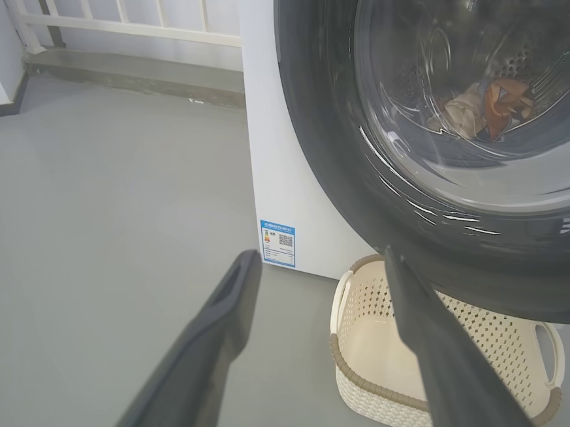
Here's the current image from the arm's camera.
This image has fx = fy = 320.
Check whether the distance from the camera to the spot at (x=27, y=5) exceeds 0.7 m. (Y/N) Y
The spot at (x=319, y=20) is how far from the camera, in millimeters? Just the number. 346
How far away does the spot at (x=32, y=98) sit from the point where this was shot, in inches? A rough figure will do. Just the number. 56
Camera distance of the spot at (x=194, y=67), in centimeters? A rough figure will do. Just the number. 143
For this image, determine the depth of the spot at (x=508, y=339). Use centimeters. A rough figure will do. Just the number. 44
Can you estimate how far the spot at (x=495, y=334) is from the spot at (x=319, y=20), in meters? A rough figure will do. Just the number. 0.53
